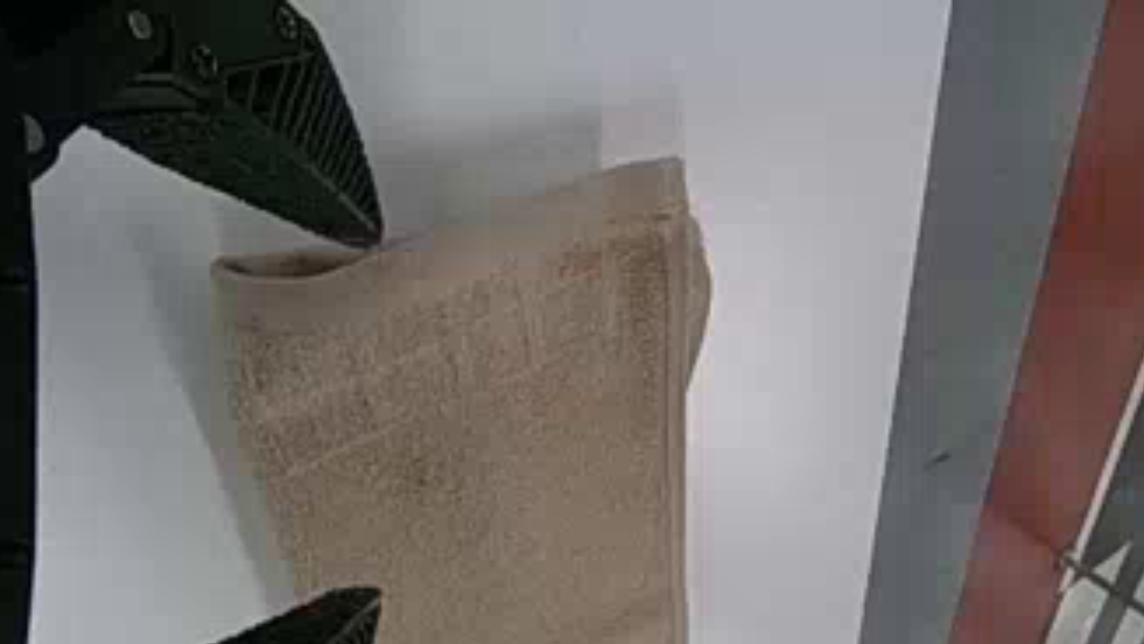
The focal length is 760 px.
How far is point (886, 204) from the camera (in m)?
0.356
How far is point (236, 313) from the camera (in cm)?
21.3
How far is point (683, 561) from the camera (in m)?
0.388
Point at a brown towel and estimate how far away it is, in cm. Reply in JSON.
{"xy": [463, 362], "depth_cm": 26.2}
